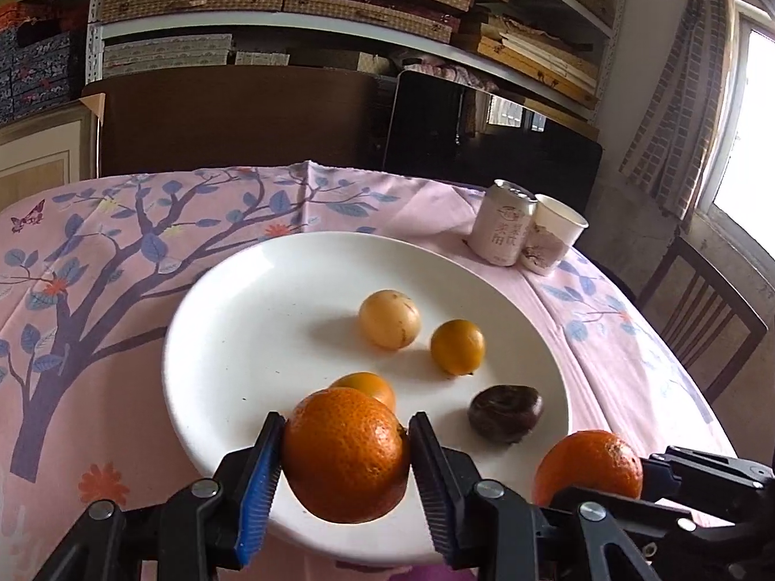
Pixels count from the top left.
Width across the orange fruit @ (345, 448), please.
A) 14 mm
B) 38 mm
C) 23 mm
B) 38 mm
Seen from the camera, which is farther off, the dark fruit @ (505, 414) or the paper cup @ (556, 227)?
A) the dark fruit
B) the paper cup
B) the paper cup
Depth check: which is nearer the camera, the orange fruit @ (345, 448) or the white plate @ (265, 331)?
A) the orange fruit
B) the white plate
A) the orange fruit
